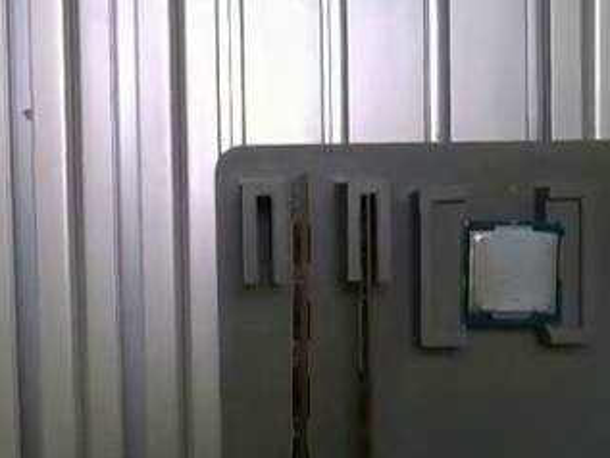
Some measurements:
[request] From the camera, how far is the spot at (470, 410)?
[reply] ~28.7 cm.
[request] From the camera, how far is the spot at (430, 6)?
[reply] ~29.3 cm.
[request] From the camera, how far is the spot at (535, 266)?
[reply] ~27.8 cm.
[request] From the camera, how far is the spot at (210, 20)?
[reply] ~28.4 cm.
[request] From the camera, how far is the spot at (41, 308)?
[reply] ~27.7 cm.
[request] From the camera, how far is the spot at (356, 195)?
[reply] ~26.2 cm.
